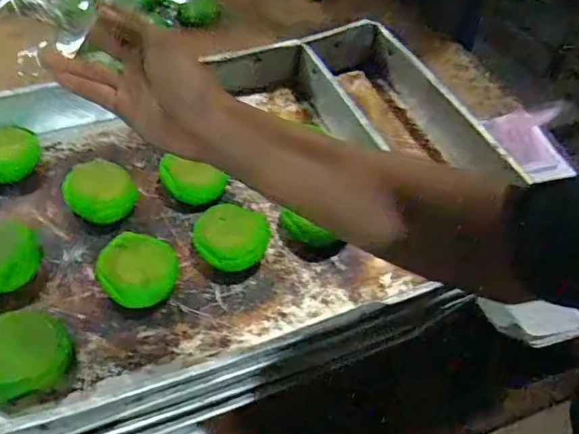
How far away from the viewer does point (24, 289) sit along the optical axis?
50.0 cm

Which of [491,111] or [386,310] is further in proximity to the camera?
[491,111]

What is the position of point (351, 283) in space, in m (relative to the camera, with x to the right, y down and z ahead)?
(0.063, 0.069, 0.552)

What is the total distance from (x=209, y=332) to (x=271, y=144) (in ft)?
0.691

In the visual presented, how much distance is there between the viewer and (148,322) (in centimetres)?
49.7

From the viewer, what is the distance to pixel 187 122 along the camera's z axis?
14.42 inches

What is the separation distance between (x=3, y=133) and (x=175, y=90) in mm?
340

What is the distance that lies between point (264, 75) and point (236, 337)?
1.227 ft

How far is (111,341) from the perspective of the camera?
47.8cm

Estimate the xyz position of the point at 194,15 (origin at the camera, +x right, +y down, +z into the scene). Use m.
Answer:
(-0.188, -0.397, 1.046)

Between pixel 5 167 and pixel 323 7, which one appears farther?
pixel 323 7

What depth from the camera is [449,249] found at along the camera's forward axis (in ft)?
1.294

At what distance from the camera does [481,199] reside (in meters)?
0.386

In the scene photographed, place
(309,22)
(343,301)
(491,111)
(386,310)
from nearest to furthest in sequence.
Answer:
(386,310) < (343,301) < (491,111) < (309,22)

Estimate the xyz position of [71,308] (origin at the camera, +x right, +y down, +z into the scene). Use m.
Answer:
(-0.213, 0.089, 0.495)

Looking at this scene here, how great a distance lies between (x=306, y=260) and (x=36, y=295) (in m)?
0.277

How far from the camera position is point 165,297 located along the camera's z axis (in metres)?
0.512

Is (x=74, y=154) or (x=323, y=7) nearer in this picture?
(x=74, y=154)

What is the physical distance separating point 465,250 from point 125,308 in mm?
311

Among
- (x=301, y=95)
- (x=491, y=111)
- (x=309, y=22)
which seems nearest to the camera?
(x=301, y=95)

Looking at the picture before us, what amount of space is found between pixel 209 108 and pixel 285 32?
2.661ft

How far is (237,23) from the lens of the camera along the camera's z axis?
107.3 centimetres

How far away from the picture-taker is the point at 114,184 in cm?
55.8
